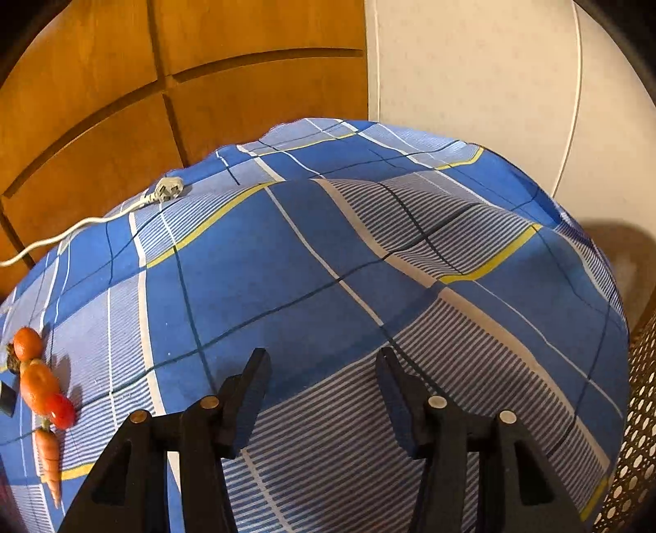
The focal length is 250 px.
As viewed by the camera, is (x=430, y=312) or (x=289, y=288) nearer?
(x=430, y=312)

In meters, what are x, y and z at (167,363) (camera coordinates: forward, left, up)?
(0.126, 0.093, -0.046)

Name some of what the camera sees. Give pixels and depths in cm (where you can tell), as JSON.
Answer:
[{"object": "tomato", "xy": [61, 408]}, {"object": "plug", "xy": [168, 190], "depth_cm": 24.7}, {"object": "perforated basket", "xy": [639, 410]}]

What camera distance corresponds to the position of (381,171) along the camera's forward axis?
0.862 feet

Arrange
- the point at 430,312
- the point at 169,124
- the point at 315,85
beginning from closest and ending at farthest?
the point at 430,312 < the point at 169,124 < the point at 315,85

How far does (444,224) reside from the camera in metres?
0.17

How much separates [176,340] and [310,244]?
114 mm

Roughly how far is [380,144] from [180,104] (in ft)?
1.05

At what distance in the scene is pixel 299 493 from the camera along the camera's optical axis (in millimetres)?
81

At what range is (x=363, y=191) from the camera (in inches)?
7.23

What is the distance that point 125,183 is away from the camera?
293 mm

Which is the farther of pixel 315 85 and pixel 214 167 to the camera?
pixel 315 85

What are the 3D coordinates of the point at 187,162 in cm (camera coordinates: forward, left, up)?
(34.2, 22.5, 20.8)

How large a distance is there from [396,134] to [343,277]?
0.31 meters

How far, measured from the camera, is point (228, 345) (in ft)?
0.44

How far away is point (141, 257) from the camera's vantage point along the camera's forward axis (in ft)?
0.64

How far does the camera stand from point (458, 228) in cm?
16.9

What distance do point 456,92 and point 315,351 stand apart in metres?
0.46
